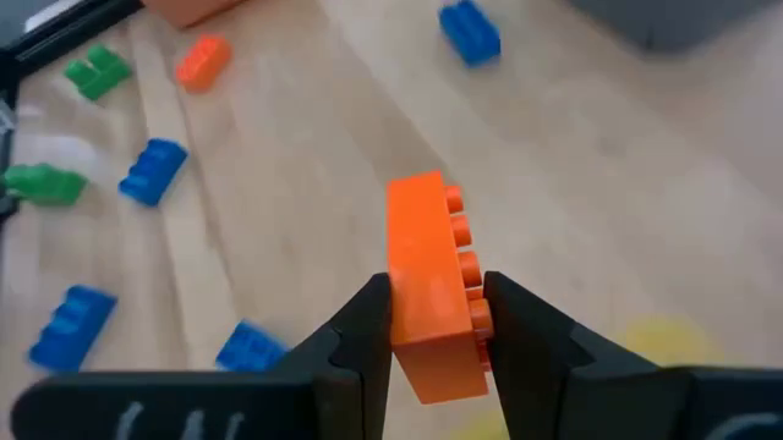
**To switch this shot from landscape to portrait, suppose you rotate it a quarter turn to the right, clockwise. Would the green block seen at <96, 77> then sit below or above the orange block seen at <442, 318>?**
above

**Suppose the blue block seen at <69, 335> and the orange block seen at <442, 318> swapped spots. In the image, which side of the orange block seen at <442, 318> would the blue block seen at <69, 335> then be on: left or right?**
right

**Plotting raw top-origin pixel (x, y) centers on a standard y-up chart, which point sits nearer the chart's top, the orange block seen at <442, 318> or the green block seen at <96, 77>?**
the orange block

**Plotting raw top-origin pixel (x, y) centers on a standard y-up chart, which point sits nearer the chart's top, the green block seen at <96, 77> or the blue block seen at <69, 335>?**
the blue block

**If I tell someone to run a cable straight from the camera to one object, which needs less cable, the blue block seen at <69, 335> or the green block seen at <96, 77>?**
the blue block

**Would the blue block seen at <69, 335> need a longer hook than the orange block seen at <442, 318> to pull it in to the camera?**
yes

